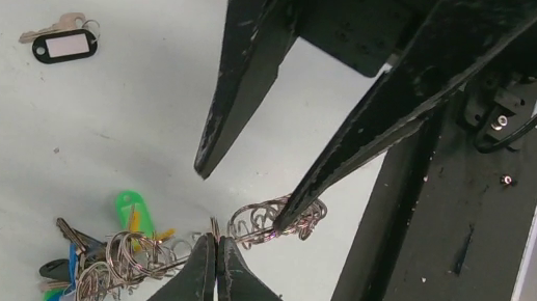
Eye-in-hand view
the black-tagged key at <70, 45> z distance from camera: 314 mm
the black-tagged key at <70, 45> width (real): 22 mm
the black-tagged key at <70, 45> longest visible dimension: 49 mm
